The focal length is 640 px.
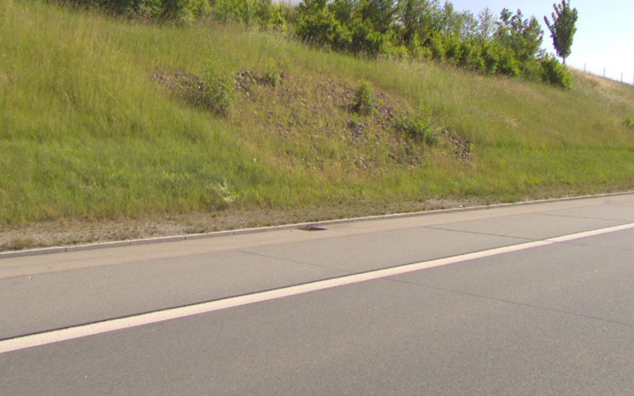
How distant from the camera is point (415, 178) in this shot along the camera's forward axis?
65.1 ft

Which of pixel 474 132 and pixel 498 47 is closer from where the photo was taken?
pixel 474 132

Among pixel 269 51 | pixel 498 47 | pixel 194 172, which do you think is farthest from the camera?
pixel 498 47

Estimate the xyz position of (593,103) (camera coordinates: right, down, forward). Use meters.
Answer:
(19.05, -6.42, 46.86)

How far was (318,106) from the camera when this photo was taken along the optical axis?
2300cm

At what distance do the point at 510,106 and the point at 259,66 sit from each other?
15.2 metres

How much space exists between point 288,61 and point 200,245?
1798 cm

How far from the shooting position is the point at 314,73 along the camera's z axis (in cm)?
2733

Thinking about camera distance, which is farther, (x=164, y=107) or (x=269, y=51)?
(x=269, y=51)

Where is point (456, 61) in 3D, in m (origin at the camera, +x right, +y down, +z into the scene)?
(8.44, -8.07, 39.93)

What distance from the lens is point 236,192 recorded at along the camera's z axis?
1383cm

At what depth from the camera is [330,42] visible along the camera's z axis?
1240 inches

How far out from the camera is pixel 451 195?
63.5ft

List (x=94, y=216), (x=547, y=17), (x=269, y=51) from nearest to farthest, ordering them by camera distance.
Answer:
1. (x=94, y=216)
2. (x=269, y=51)
3. (x=547, y=17)

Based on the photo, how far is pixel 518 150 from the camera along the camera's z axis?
90.2ft

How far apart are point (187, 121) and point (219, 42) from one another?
854 cm

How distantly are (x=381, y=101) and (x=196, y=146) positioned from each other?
12.8 metres

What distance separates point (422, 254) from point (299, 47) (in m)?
20.3

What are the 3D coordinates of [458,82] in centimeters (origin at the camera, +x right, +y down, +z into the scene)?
(726, -585, 3409)

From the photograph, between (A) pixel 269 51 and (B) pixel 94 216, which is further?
(A) pixel 269 51

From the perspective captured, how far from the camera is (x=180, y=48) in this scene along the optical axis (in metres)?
21.6

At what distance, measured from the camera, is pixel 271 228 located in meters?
12.4

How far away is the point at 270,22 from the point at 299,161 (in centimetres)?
1540
